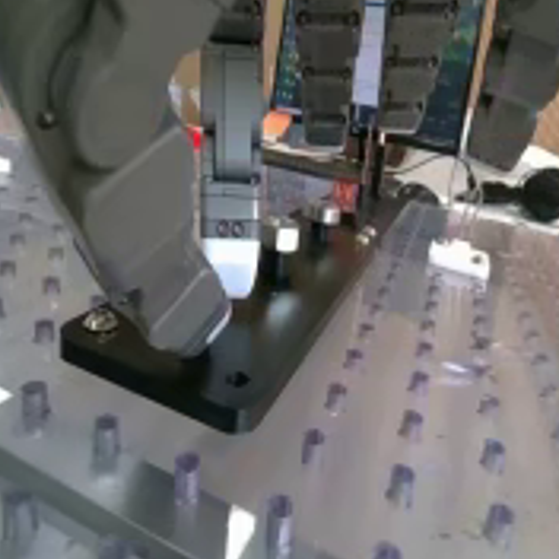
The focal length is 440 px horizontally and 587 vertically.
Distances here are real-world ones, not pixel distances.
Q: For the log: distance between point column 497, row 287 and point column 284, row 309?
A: 0.160 metres
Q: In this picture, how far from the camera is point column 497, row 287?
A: 0.262 metres
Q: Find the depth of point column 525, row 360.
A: 0.181 metres
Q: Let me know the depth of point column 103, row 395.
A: 0.126 metres
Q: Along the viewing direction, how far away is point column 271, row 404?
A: 0.130 metres
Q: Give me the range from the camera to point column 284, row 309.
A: 0.173 metres
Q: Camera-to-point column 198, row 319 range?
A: 0.118 metres
